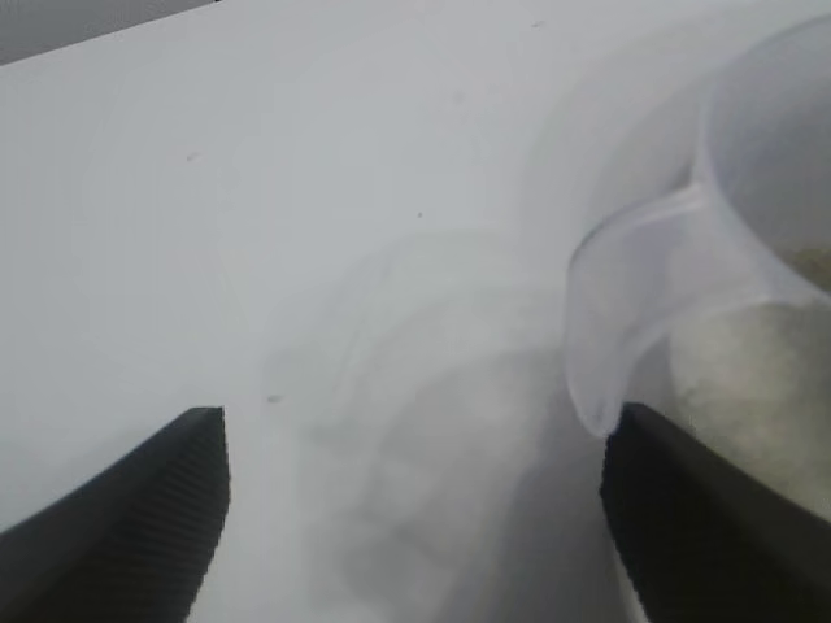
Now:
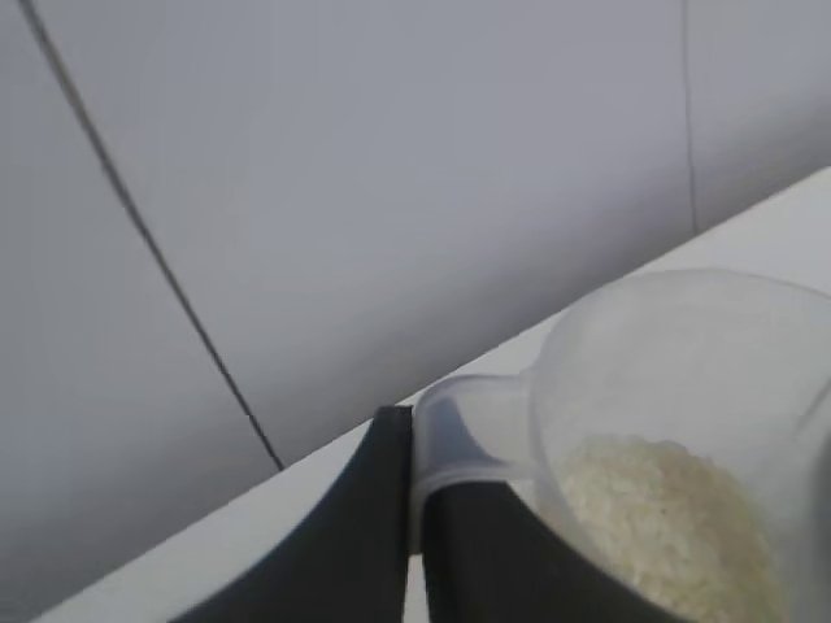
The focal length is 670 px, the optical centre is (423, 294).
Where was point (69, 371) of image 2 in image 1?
out of view
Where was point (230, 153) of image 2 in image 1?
out of view
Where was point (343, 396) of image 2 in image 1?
out of view
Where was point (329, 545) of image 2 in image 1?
on the gripper
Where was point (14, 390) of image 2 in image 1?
out of view
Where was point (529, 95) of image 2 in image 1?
out of view
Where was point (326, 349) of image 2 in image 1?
out of view
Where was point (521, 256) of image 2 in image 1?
out of view
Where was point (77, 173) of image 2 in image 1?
out of view
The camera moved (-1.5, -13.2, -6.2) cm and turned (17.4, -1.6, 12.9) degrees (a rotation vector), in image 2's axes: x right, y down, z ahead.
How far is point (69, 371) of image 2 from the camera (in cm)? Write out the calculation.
Match in image 1: out of view, so can't triangulate
Depth ≈ 40.6 cm
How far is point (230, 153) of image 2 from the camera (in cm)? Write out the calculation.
Match in image 1: out of view, so can't triangulate
Depth ≈ 39.5 cm
